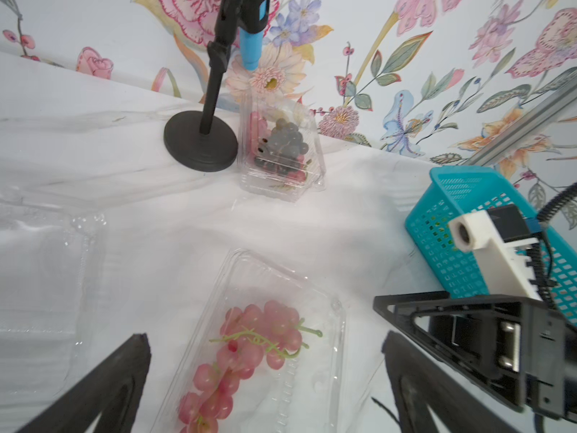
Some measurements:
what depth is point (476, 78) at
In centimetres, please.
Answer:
52.0 cm
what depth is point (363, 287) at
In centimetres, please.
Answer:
36.0 cm
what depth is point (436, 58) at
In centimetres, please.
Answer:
46.4 cm
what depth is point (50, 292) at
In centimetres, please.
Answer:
19.9 cm
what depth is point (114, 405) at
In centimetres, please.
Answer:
7.6 cm
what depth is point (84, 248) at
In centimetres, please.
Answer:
22.7 cm
